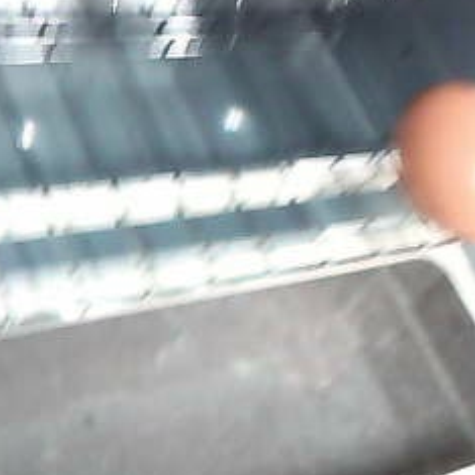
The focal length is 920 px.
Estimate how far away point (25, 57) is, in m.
0.393
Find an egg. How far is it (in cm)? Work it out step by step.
Position in the image: (467, 170)
Endpoints: (465, 83), (465, 239)
Size in pixels = 239 - 83 = 156 px
True size ≈ 6.1 cm
Depth = focal length · true size / size in pixels = 920 · 6.1 / 156 = 36.0 cm
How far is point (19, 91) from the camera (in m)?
0.385
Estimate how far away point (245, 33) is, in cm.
44.9
